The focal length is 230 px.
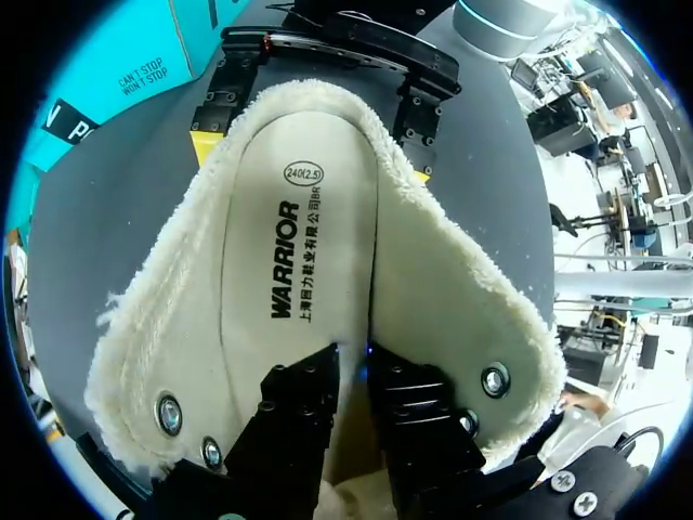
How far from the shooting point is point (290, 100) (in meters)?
0.078

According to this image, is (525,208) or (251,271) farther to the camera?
(525,208)

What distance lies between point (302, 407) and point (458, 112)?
23.5 cm

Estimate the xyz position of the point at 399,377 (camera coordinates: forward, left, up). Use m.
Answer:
(0.078, -0.018, -0.042)

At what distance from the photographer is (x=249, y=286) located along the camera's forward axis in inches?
3.57

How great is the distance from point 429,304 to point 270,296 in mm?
64

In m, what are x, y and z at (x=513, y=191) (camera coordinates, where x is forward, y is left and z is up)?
(0.167, -0.151, 0.070)

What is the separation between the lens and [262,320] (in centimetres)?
9.3

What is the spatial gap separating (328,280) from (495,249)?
0.447 feet

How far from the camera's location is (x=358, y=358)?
0.342ft

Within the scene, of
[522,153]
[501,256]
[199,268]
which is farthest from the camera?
[522,153]

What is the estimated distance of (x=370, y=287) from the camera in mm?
102

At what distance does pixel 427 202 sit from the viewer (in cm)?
7.0

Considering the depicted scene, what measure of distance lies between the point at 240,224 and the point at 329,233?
3.8 centimetres

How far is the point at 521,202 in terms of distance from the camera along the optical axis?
0.170 meters

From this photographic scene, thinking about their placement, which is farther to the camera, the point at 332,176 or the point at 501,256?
the point at 501,256

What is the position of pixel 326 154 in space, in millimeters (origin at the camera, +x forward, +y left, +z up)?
(92, 11, 49)

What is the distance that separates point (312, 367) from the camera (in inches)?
3.33

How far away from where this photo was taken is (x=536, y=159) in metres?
0.190

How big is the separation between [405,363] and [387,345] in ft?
0.045

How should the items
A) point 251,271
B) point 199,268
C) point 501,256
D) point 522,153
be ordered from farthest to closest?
point 522,153, point 501,256, point 251,271, point 199,268

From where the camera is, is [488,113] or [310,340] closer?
[310,340]

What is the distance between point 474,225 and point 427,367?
115mm
